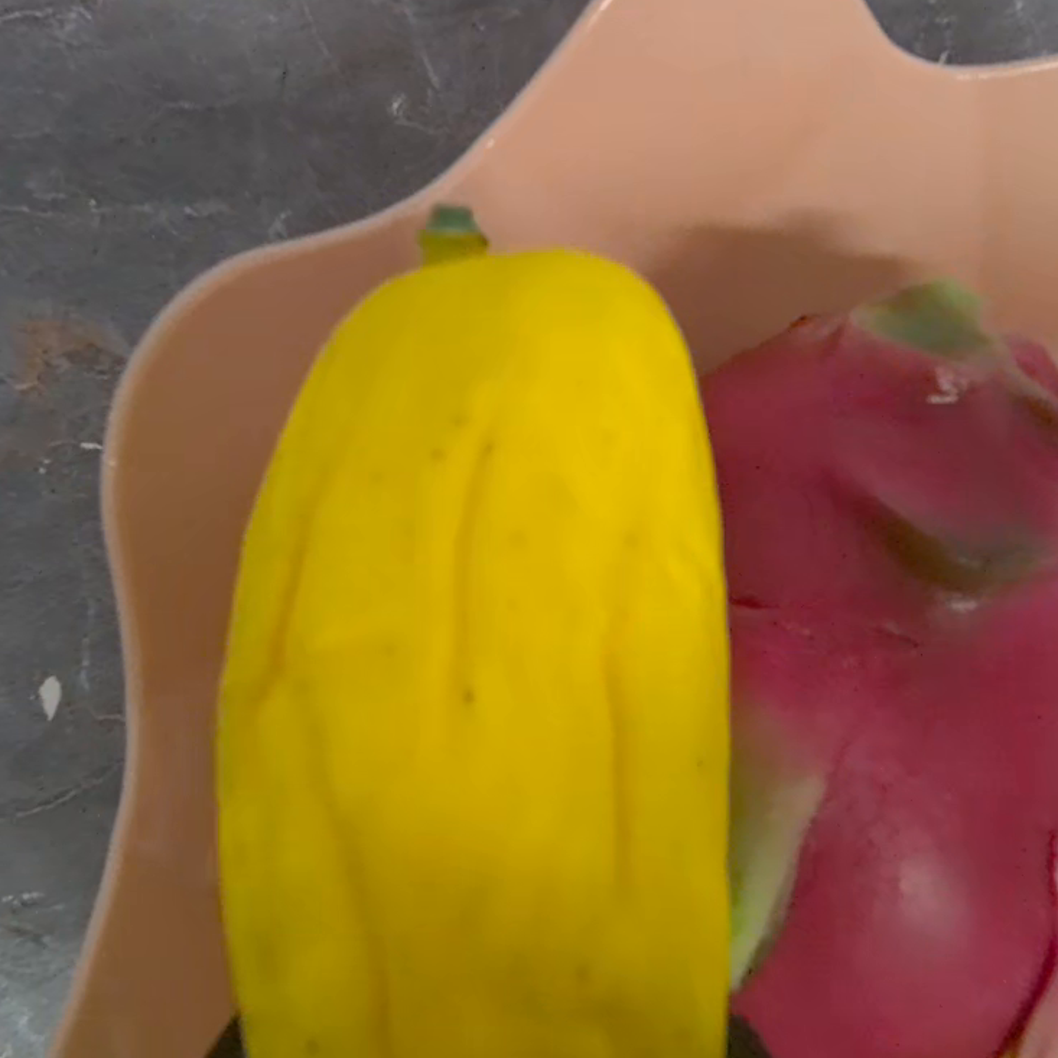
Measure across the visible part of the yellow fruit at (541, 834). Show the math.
Actual size ≈ 3.8 cm
Edges: (220, 834), (726, 834)
Size in the image = 726 - 220 = 506 px
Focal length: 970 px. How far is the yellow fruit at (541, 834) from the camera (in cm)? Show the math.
Distance = focal length · actual size / size in the image = 970 · 3.8 / 506 = 7.3 cm
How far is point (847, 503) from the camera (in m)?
0.120
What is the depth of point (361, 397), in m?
0.076
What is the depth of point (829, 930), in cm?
11.6
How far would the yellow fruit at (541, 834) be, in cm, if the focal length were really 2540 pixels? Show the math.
Distance = focal length · actual size / size in the image = 2540 · 3.8 / 506 = 19.1 cm
